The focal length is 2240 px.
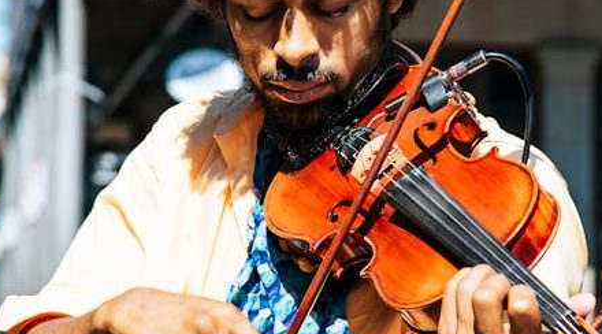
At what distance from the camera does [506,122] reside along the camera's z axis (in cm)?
2006

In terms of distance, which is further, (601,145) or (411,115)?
(601,145)

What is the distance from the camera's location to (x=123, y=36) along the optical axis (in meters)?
25.2

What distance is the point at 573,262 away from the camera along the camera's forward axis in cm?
230

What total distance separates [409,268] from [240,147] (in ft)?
1.21

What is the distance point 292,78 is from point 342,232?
8.5 inches

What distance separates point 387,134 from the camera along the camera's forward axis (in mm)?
2251

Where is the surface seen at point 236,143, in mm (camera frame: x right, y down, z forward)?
(-72, -27, 2501)

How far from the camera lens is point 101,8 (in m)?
23.1

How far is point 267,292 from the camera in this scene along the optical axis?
7.77 feet

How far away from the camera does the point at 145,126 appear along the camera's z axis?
30914 mm

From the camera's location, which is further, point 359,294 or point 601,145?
point 601,145

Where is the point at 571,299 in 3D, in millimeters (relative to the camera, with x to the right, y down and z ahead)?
(255, 125, 2117)

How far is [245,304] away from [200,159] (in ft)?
0.72

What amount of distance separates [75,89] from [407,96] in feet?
52.6

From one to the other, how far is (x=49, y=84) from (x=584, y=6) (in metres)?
4.79

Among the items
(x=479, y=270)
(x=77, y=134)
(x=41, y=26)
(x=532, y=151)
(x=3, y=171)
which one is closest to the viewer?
(x=479, y=270)

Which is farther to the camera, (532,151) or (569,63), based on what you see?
(569,63)

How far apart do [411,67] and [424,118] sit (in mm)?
145

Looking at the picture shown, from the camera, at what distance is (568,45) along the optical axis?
768 inches

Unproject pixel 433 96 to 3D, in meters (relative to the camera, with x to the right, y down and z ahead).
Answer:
(0.14, -0.07, 2.32)

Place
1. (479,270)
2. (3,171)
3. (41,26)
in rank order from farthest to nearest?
1. (3,171)
2. (41,26)
3. (479,270)

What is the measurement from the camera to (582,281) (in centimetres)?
231
